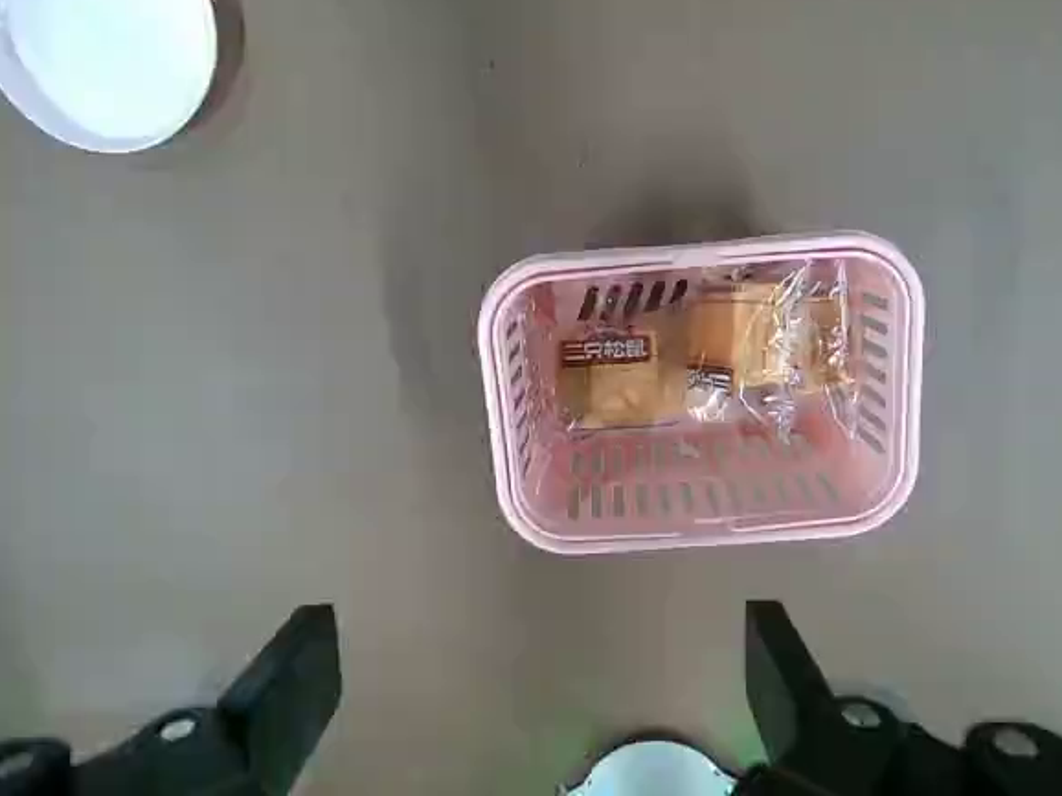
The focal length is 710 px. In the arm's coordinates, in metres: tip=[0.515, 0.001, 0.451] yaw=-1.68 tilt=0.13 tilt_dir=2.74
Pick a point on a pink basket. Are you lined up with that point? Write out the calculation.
Pink basket: pixel (677, 484)
Where the gripper would land: (597, 296)
Error right in the image ≈ 0.062 m
Error up in the image ≈ -0.131 m
Image right, in the arm's axes = (cos(yaw), sin(yaw)) = (cos(-1.68), sin(-1.68)) = (-0.109, -0.994)
Image up, in the arm's axes = (-sin(yaw), cos(yaw)) = (0.994, -0.109)
Move = error right × image right + error up × image up = 0.062 × (-0.109, -0.994) + (-0.131) × (0.994, -0.109) = (-0.137, -0.047) m
Goal = tip + move = (0.515, 0.001) + (-0.137, -0.047) = (0.378, -0.046) m
Distance to move = √((-0.137)² + (-0.047)²) = 0.145 m
Lined up (within 0.02 m)? 0.145 ≥ 0.02, so no
